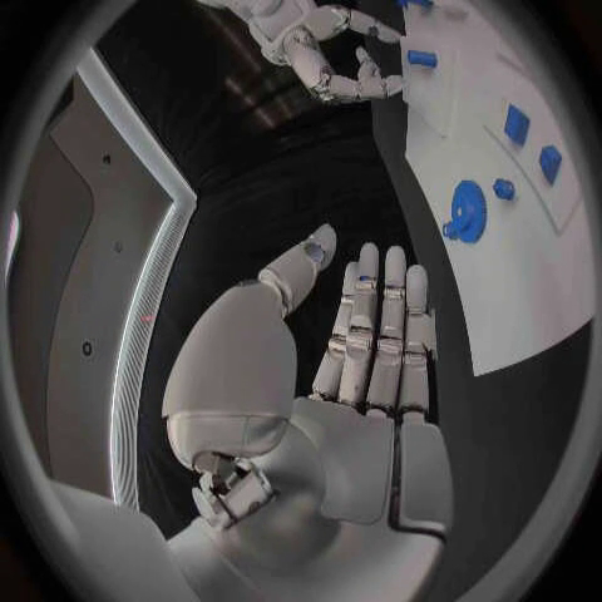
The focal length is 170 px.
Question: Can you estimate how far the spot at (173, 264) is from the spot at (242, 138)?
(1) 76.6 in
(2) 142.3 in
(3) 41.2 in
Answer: 3

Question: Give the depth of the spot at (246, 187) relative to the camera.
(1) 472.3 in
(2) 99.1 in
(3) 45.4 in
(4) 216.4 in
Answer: 3

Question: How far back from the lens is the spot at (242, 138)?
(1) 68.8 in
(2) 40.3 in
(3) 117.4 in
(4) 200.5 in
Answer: 2

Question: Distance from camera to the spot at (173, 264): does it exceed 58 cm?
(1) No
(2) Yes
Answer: 2

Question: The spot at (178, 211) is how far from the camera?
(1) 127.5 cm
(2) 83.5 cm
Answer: 1

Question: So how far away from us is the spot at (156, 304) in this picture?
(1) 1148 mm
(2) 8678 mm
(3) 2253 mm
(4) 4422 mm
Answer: 1

